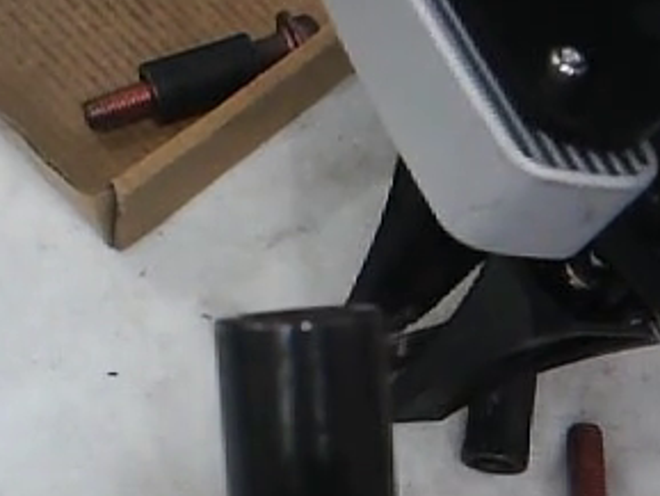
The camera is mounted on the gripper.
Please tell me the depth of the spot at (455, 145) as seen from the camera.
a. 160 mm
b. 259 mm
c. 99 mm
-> a.
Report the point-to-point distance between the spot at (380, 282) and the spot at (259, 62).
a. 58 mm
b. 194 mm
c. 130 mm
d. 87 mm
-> d.
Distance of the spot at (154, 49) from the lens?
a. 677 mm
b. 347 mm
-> b.
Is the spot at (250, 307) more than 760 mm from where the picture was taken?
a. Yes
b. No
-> b.
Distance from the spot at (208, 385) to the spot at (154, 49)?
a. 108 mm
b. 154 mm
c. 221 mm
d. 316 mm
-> a.
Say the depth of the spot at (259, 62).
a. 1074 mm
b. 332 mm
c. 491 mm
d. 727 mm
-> b.
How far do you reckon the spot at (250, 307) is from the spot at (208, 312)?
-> 12 mm
